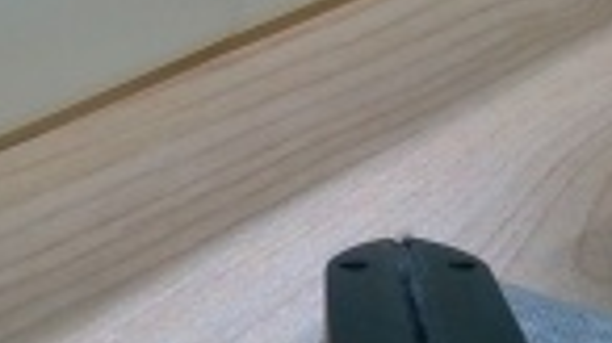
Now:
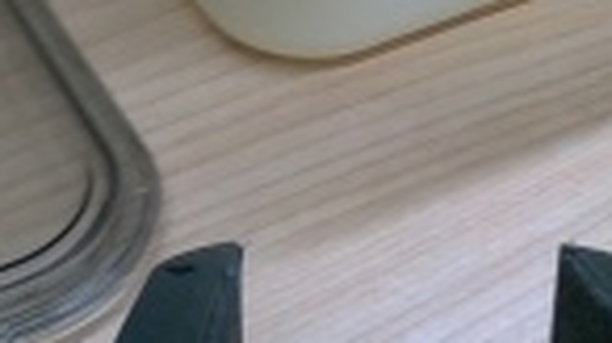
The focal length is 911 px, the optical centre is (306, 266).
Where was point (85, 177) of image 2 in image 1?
out of view
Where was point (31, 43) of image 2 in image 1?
out of view
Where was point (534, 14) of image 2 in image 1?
[57, 146]
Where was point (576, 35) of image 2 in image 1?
[107, 171]
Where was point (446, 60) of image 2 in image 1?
out of view
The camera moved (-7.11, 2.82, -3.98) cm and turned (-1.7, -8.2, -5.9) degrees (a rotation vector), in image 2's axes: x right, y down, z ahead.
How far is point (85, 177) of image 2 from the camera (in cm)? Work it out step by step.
In image 1: out of view, so can't triangulate
Estimated depth ~ 16.6 cm
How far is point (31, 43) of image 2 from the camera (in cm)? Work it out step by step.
In image 1: out of view, so can't triangulate
Estimated depth ~ 19.0 cm
